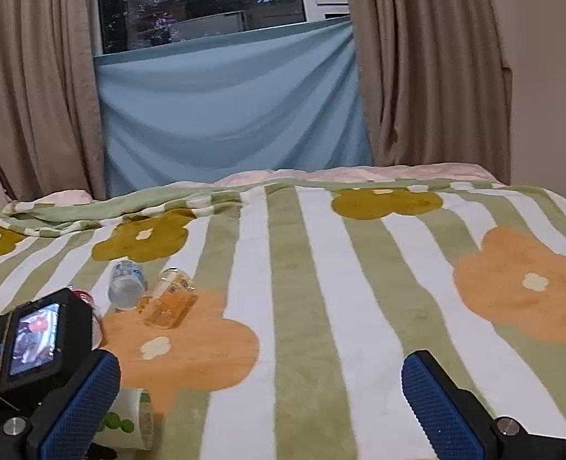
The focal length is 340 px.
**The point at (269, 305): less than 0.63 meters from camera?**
Yes.

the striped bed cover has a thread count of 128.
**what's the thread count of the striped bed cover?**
128

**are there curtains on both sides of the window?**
yes, there's a curtain hanging on each side.

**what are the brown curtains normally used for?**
blocking light and giving privacy

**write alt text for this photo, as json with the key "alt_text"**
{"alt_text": "a gripper over a bed with a striped, flowery cover and a few small cylindrical items on it, in front of a curtained window"}

